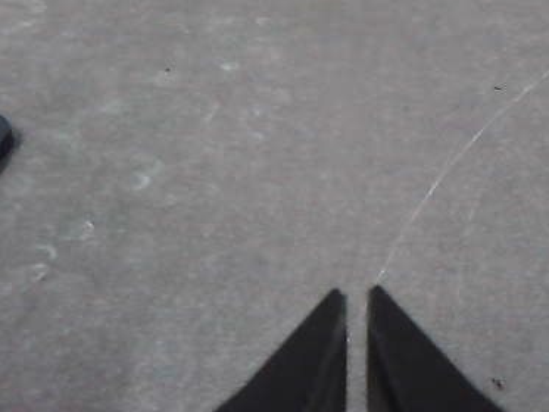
1. Estimate the true distance between the spot at pixel (6,331) and the spot at pixel (265,162).
approximately 153mm
2. how far away is the spot at pixel (437,197) from the camera in this shot
approximately 347mm
3. Tell me the distance from the viewpoint to the spot at pixel (131,125).
approximately 396mm
4. Report the depth value at the spot at pixel (228,108).
approximately 415mm
